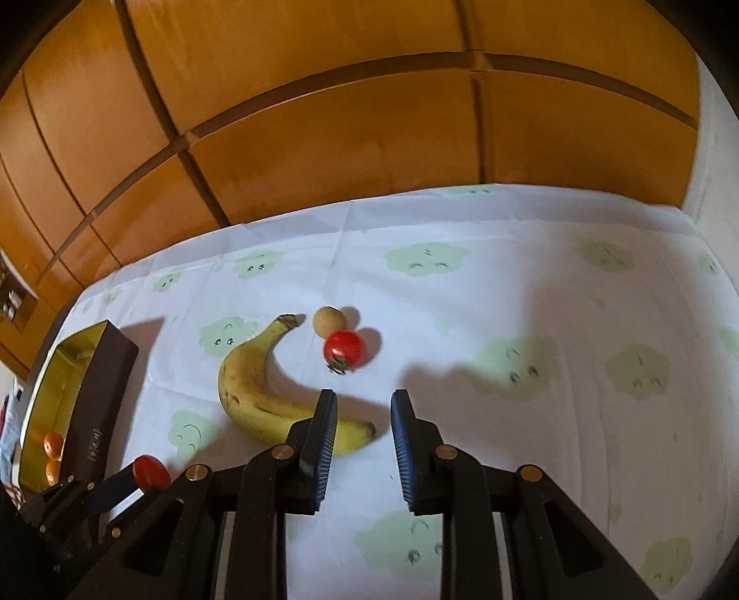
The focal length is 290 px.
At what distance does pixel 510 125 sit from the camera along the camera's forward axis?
228 mm

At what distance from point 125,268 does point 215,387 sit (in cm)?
50.3

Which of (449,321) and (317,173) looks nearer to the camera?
(449,321)

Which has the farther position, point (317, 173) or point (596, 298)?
point (317, 173)

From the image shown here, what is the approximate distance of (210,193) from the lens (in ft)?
1.17

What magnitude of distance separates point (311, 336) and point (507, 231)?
0.20 meters

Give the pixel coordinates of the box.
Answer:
[93,406]

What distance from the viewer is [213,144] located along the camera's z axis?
11.23 inches

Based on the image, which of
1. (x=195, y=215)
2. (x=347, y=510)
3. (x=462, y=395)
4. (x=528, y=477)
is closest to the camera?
(x=528, y=477)

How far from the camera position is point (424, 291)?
21.7 cm

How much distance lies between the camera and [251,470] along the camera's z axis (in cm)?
6.8

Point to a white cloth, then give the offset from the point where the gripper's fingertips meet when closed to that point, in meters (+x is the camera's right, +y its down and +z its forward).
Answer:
(508, 323), offset (0.100, -0.035, 0.052)

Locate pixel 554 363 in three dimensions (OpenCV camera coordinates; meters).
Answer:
(0.125, 0.027, 0.155)

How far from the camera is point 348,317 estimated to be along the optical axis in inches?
8.60

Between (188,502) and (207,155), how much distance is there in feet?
1.34

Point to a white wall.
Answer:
[711, 162]

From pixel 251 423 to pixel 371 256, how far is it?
0.568ft

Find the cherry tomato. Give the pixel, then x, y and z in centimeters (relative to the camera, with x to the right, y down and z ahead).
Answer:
(344,350), at (-1.2, 1.8, 17.9)

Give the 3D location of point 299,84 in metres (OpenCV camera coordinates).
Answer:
(-0.071, -0.261, 0.225)

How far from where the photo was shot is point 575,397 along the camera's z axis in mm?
137

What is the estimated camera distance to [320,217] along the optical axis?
1.042ft
